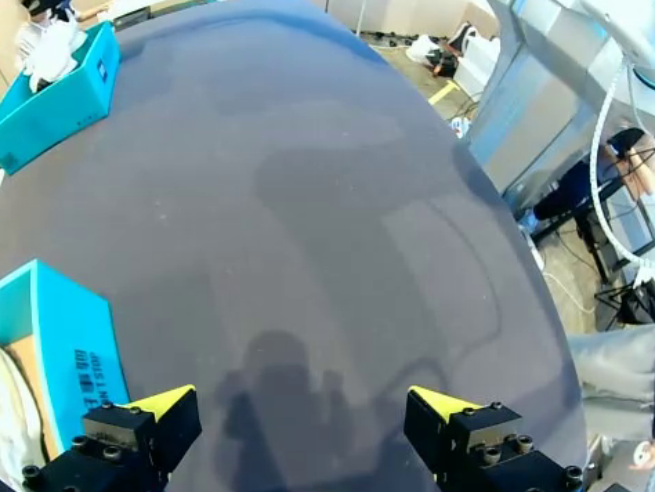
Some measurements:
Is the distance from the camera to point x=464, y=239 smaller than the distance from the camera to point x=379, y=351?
no
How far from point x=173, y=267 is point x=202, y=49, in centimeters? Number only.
59.3
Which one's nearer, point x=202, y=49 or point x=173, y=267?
point x=173, y=267
